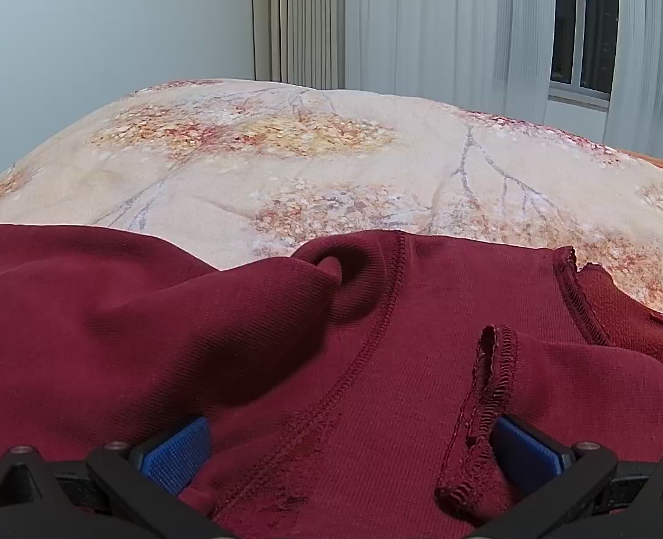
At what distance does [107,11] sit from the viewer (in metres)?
1.289

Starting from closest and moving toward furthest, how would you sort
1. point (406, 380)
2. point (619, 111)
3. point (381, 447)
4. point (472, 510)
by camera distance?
point (472, 510), point (381, 447), point (406, 380), point (619, 111)

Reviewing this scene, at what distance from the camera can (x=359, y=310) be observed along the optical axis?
7.33 inches

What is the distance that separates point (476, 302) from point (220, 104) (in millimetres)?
378

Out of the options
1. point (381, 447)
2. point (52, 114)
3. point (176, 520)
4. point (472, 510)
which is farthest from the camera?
point (52, 114)

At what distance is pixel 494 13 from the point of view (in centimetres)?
191.9

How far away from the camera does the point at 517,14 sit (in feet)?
6.174

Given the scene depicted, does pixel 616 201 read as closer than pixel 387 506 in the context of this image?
No

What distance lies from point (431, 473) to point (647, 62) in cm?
258.5

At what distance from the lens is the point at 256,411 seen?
0.456 ft

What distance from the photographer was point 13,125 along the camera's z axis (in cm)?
105.5

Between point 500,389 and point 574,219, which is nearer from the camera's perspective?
point 500,389

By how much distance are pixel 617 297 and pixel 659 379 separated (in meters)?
0.071

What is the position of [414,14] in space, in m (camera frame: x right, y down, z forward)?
(0.424, -1.393, 2.059)

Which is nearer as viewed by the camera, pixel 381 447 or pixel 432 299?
pixel 381 447

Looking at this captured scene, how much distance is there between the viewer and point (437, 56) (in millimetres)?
2134

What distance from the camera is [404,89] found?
2.276 metres

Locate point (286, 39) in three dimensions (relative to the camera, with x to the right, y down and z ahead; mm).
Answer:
(-265, -1329, 2270)

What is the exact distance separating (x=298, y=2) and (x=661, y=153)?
2200 mm

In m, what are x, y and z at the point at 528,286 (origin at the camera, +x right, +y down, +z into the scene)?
(0.096, 0.007, 0.199)

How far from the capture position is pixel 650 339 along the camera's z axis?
0.537 feet

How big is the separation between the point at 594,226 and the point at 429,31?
2.236 m

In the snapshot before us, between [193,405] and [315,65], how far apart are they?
2497mm
